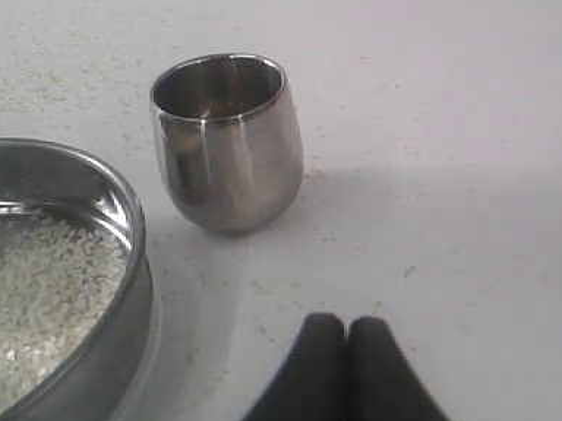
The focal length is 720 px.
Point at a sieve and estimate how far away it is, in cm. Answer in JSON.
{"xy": [114, 339], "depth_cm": 29.0}
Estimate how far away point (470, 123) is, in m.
0.463
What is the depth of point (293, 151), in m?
0.384
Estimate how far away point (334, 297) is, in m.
0.351
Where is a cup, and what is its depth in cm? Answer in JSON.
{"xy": [227, 142], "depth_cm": 35.1}
